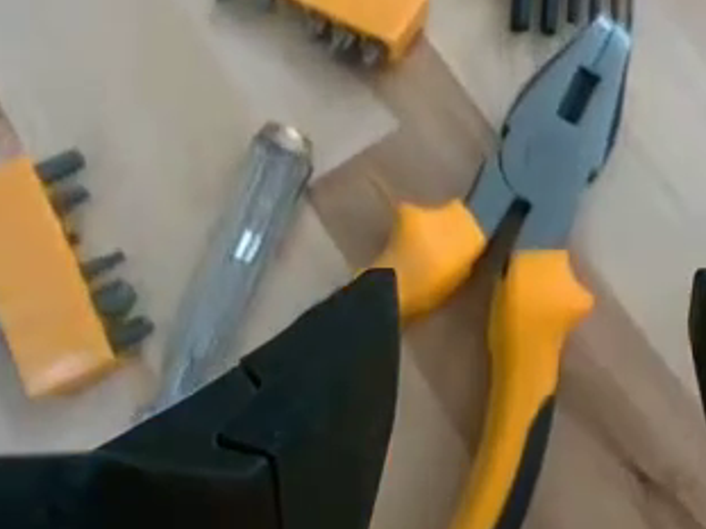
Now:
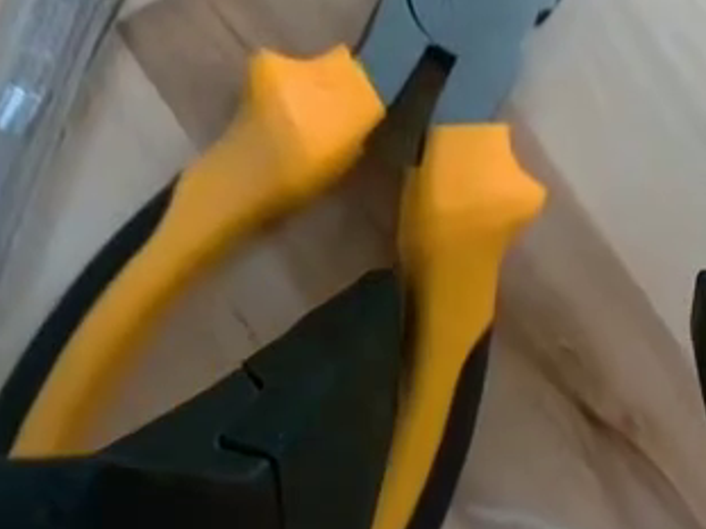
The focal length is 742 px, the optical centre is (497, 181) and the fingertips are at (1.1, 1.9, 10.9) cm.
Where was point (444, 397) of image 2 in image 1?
[517, 446]
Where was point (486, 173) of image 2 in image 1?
[551, 282]
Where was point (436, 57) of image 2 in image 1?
[519, 206]
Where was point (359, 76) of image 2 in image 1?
[468, 219]
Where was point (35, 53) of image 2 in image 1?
[260, 204]
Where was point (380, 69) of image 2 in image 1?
[482, 214]
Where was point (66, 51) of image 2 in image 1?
[278, 203]
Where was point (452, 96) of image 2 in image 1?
[529, 231]
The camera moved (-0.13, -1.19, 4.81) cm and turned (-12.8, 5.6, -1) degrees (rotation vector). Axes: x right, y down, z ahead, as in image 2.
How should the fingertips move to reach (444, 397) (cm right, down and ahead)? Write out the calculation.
Same point in image 1: (517, 446)
Lens distortion: small
Without the rotation = (517, 446) rotated by (12.8, -5.6, 1) degrees = (442, 270)
Disparity in y = 270 - 397 = -127 px
Pixels from centre = 270 - 181 = 89 px
Depth = (focal length * move down - pixels from centre * move ahead) / disparity = (742 * (-1.19) - 89 * 4.81) / (-127) = (-882.98 - 428.09) / (-127) = -1311.07 / (-127) = 10.3 cm
Right of the camera = (x - centre x) * depth / focal length = (444 - 497) * 10.3 / 742 = -0.7 cm
Down from the camera = (y - centre y) * depth / focal length = (397 - 181) * 10.3 / 742 = 3.0 cm
Offset = (right, down, depth) - fingertips = (-0.7, 3.0, 10.3) - (1.1, 1.9, 10.9) = (-1.8, 1.1, -0.6) cm
Is that point where the fingertips would close? yes
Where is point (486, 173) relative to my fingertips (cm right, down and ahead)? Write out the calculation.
Same point in image 1: (551, 282)
Lens distortion: small
Without the rotation = (551, 282) rotated by (12.8, -5.6, 1) degrees = (478, 116)
Disparity in y = 116 - 173 = -57 px
Pixels from centre = 116 - 181 = -65 px
Depth = (focal length * move down - pixels from centre * move ahead) / disparity = (742 * (-1.19) - (-65) * 4.81) / (-57) = (-882.98 - (-312.65)) / (-57) = -570.33 / (-57) = 10.0 cm
Right of the camera = (x - centre x) * depth / focal length = (486 - 497) * 10.0 / 742 = -0.1 cm
Down from the camera = (y - centre y) * depth / focal length = (173 - 181) * 10.0 / 742 = -0.1 cm
Offset = (right, down, depth) - fingertips = (-0.1, -0.1, 10.0) - (1.1, 1.9, 10.9) = (-1.2, -2.0, -0.9) cm
Is that point where the fingertips would close? no
